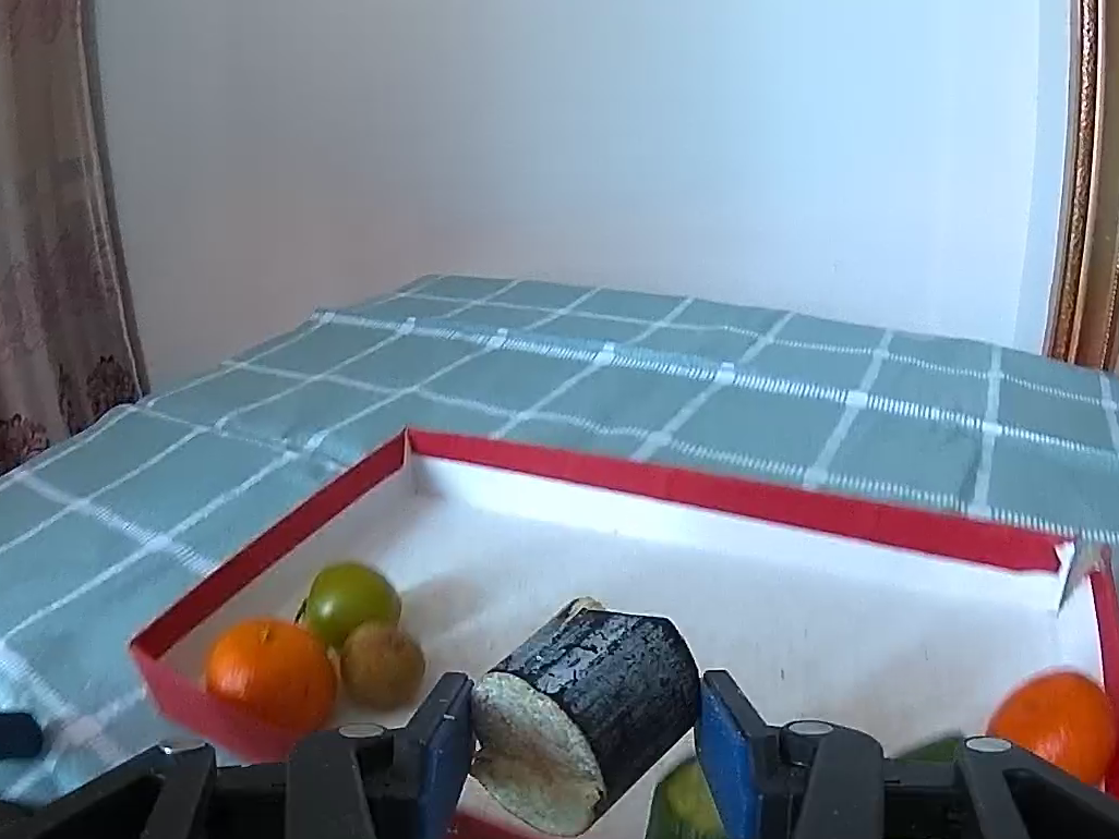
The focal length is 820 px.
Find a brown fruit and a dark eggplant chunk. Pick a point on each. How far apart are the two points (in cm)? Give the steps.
Brown fruit: at (383, 658), depth: about 26.4 cm
Dark eggplant chunk: at (594, 693), depth: about 12.3 cm
Difference in the image plane: about 7.3 cm
Depth difference = 26.4 - 12.3 = 14.1 cm
Distance = sqrt(difference in the image plane^2 + depth difference^2) = sqrt(7.3^2 + 14.1^2) = 15.9 cm
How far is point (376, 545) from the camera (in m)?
0.366
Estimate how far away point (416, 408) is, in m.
0.510
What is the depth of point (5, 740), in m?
0.231
